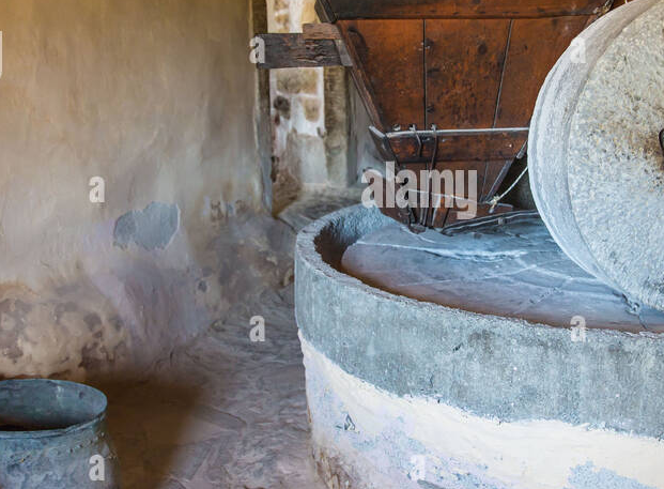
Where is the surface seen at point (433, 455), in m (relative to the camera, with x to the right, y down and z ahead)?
(0.30, 0.62, 2.67)

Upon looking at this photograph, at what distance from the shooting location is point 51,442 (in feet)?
9.22

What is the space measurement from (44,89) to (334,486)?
6.67ft

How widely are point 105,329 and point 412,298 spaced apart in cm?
186

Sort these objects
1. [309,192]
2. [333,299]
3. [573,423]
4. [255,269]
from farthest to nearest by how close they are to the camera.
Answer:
[309,192] → [255,269] → [333,299] → [573,423]

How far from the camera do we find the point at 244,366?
14.7ft

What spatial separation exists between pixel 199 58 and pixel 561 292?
2760mm

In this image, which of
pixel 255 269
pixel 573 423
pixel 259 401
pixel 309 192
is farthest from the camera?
pixel 309 192

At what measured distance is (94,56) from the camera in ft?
13.7

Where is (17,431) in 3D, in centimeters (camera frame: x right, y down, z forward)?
(-94, 56, 285)

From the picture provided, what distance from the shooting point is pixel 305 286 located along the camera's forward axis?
122 inches

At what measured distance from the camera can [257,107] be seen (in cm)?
556

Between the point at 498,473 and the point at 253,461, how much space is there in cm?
126

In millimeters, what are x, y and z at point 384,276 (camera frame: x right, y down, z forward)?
(187, 112, 3177)

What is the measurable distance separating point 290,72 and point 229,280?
2.37 meters

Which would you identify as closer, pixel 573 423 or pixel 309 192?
pixel 573 423

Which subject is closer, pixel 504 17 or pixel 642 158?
pixel 642 158

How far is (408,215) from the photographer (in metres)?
3.48

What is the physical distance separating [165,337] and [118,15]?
1.54m

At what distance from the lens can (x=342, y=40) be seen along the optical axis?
3.18 m

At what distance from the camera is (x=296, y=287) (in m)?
3.17

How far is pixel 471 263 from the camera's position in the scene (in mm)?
3263

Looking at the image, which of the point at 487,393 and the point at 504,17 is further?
the point at 504,17
